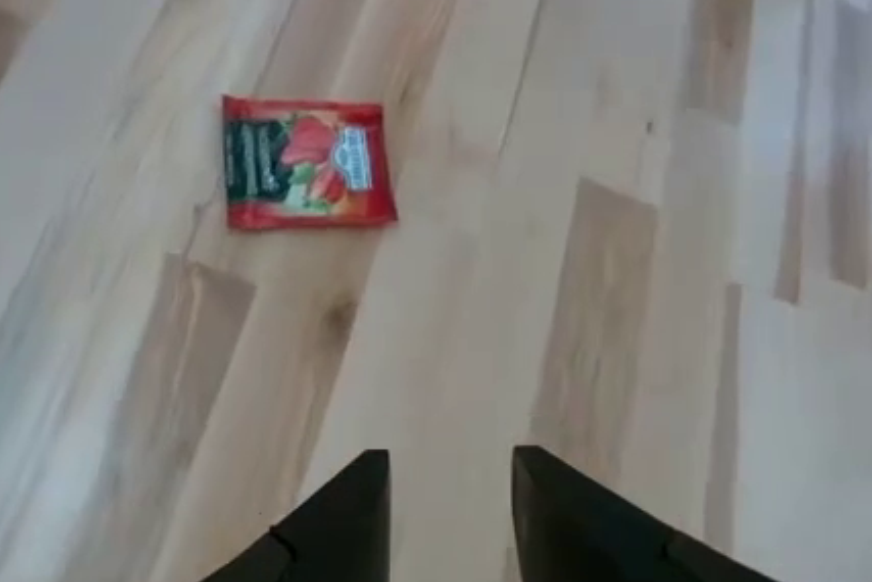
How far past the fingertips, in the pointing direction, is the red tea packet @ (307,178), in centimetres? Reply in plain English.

To be level with the red tea packet @ (307,178), the gripper must still advance 21.3 cm.

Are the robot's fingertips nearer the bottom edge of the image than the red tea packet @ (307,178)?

Yes.

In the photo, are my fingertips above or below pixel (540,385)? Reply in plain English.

In the photo, the fingertips are below pixel (540,385).

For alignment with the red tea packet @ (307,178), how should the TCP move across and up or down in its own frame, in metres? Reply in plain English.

Aligning the claw with the red tea packet @ (307,178) in the gripper's frame takes 0.051 m left and 0.033 m up.

